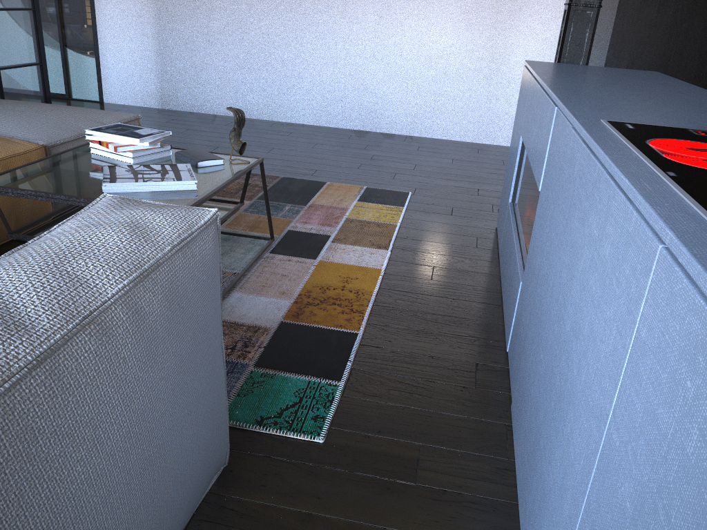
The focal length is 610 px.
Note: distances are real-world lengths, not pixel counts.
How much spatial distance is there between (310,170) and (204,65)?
2.07 m

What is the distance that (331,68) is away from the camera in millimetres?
5202

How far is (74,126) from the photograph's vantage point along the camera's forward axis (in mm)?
3093

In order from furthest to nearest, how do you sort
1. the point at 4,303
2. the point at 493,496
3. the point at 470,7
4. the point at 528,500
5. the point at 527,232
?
the point at 470,7 → the point at 527,232 → the point at 493,496 → the point at 528,500 → the point at 4,303

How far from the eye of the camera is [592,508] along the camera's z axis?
2.76 ft

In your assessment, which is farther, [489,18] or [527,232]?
[489,18]

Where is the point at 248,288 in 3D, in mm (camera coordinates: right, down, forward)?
(-404, 76, 2349)

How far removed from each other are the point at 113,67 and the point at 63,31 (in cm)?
55

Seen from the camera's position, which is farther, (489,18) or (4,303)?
(489,18)

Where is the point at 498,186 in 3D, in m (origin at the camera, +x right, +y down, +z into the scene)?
(0.94, -0.54, 3.98)

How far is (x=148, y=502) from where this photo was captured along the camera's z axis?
96 cm

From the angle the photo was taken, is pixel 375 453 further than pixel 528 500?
Yes

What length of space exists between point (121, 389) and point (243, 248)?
1.84 m

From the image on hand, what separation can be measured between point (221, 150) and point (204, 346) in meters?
3.39

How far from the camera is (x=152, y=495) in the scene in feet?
3.21

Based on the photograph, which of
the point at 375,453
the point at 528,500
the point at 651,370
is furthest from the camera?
the point at 375,453

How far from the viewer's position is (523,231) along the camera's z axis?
2221mm

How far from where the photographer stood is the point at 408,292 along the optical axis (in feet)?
8.02

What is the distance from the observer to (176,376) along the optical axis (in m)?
1.05

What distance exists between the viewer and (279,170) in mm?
3960

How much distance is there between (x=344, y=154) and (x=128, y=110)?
7.23 feet

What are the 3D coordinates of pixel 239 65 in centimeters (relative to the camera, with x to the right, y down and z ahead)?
(-99, -177, 534)

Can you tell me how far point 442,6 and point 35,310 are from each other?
470 centimetres
